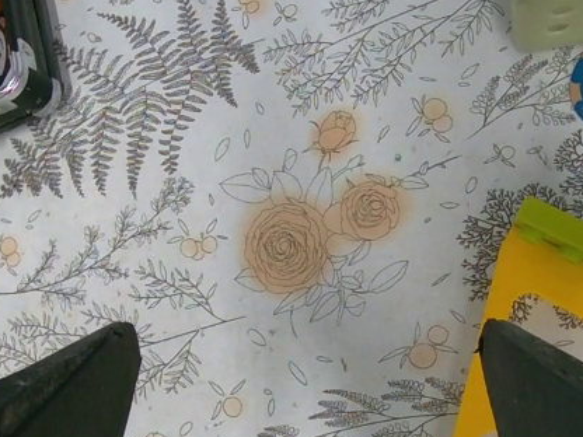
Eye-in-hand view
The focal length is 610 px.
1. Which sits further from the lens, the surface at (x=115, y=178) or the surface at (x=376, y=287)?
surface at (x=115, y=178)
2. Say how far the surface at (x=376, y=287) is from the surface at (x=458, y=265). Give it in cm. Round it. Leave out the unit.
4
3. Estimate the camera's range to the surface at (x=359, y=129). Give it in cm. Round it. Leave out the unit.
28
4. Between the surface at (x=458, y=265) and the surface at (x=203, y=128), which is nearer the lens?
surface at (x=458, y=265)
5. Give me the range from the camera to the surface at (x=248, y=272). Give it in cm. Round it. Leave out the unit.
28
